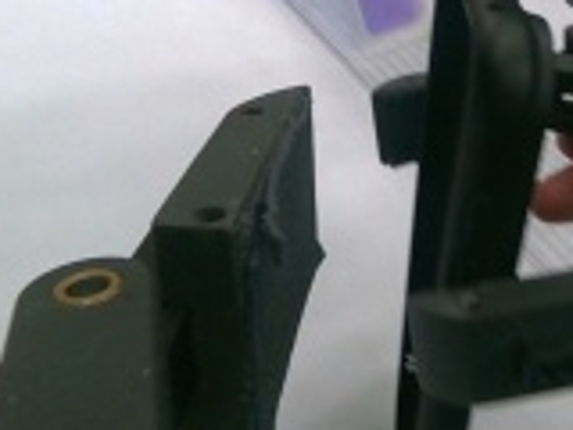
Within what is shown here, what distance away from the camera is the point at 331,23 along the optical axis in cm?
40.4

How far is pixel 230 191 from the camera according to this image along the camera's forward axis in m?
0.080

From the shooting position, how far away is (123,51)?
33.8 centimetres

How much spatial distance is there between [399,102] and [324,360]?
109 millimetres

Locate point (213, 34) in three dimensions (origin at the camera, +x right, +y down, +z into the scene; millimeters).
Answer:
(-33, -85, 367)

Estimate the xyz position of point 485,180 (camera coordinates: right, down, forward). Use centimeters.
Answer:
(3.4, -0.6, 12.9)

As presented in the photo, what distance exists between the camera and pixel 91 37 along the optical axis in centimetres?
33.7

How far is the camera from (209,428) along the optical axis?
0.083 meters

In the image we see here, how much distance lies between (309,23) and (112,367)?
35.1 centimetres

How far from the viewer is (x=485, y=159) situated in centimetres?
12.8

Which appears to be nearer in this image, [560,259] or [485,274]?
[485,274]

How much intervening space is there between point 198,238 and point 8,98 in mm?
250

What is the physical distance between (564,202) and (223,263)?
0.150 metres

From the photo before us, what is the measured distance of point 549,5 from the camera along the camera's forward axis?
51.2 cm

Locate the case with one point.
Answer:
[470,155]

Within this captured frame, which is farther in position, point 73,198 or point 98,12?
point 98,12

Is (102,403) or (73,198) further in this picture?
(73,198)

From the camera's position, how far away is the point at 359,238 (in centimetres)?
31.8
